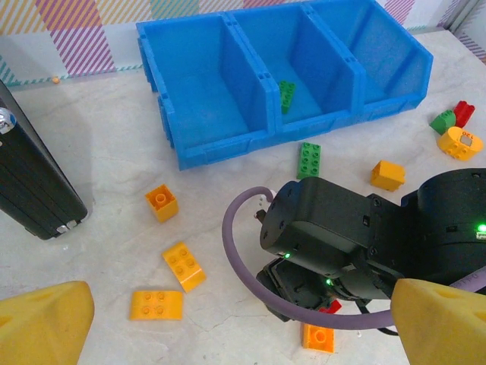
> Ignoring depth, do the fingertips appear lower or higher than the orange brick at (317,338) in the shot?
Higher
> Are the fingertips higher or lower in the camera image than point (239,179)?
Lower
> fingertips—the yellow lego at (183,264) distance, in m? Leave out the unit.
0.305
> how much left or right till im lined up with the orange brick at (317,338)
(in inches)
3.7 to the right
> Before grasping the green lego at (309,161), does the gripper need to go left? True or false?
False
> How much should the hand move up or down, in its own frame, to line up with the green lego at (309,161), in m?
0.107 down
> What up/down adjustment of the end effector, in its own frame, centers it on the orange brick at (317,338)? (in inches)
9.8 down
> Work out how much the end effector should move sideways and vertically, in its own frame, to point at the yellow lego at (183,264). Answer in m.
0.071 to the left, then 0.187 down
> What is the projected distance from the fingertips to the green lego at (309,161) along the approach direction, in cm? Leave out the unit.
38.1
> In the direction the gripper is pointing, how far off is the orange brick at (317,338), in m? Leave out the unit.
0.168
